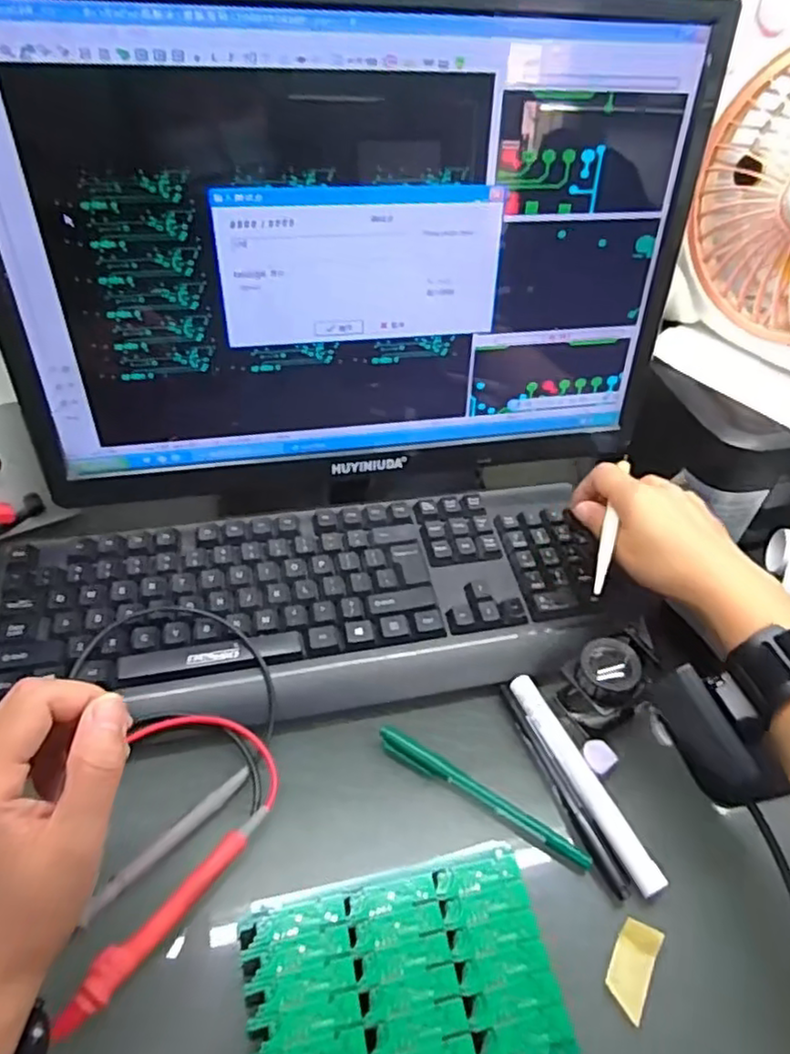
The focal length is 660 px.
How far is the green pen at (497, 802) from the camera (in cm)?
39.4
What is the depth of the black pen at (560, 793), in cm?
40.4
